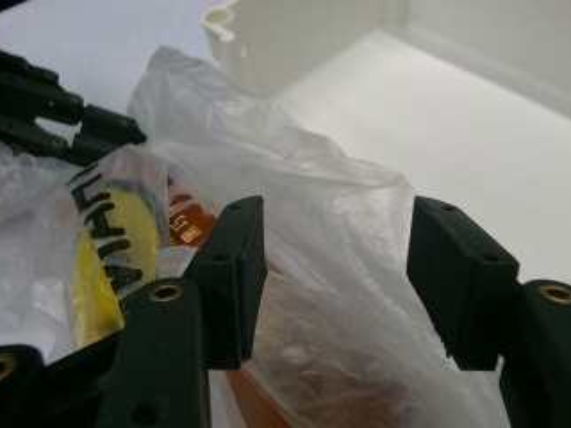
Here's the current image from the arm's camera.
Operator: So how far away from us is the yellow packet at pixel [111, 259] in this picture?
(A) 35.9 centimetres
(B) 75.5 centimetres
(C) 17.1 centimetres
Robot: C
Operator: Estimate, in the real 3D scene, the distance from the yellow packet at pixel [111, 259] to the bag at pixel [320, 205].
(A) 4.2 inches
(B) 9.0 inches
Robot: A
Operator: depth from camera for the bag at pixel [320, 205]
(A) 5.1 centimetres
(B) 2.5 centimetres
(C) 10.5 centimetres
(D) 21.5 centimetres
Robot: D
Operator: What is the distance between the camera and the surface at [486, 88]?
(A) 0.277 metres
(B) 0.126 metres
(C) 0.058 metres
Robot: A
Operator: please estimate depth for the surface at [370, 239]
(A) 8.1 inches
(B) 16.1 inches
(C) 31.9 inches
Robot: A
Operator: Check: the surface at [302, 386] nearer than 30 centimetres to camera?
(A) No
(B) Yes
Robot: B
